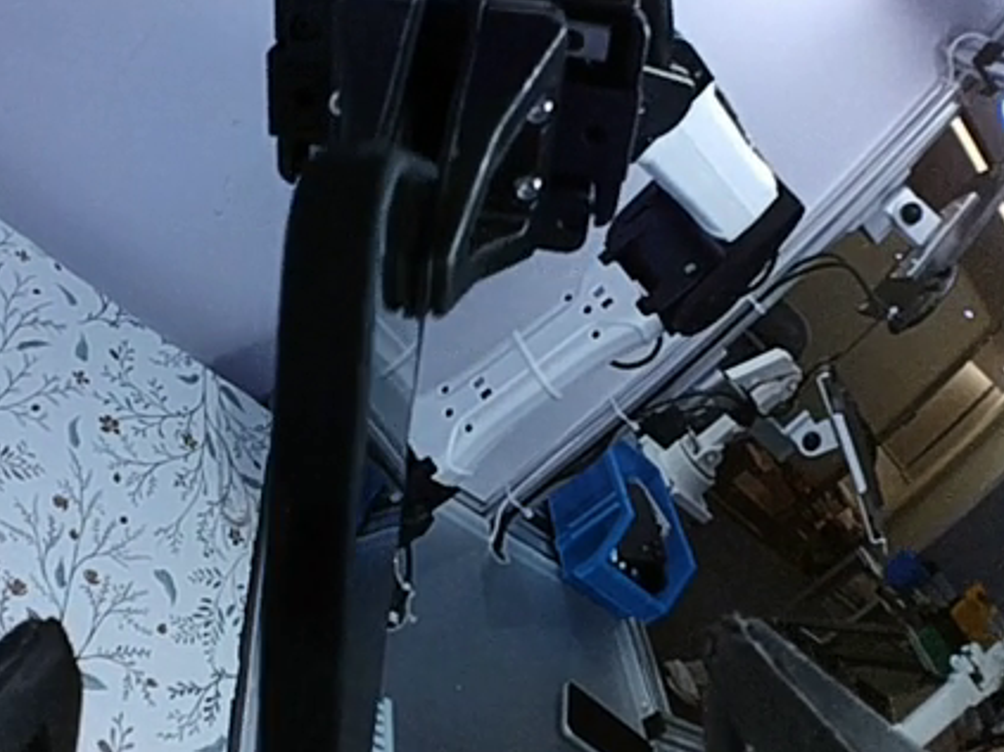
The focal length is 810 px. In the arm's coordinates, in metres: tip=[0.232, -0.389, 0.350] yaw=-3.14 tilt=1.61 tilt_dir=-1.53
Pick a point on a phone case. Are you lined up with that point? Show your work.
Phone case: at (323, 489)
Spot straight below the gripper: (331, 713)
Offset right in the picture ~ -0.021 m
Offset up in the picture ~ 0.009 m
Picture right, in the arm's axes = (cos(yaw), sin(yaw)) = (cos(-3.14), sin(-3.14)) = (-1.000, -0.002)
Picture up, in the arm's axes = (-sin(yaw), cos(yaw)) = (0.002, -1.000)
Move = offset right * picture right + offset up * picture up = -0.021 * (-1.000, -0.002) + 0.009 * (0.002, -1.000) = (0.021, -0.009) m
New position = tip + move = (0.232, -0.389) + (0.021, -0.009) = (0.253, -0.398) m
Distance to move = sqrt(0.021**2 + (-0.009)**2) = 0.023 m
Lined up (within 0.02 m)? 0.023 >= 0.02, so no
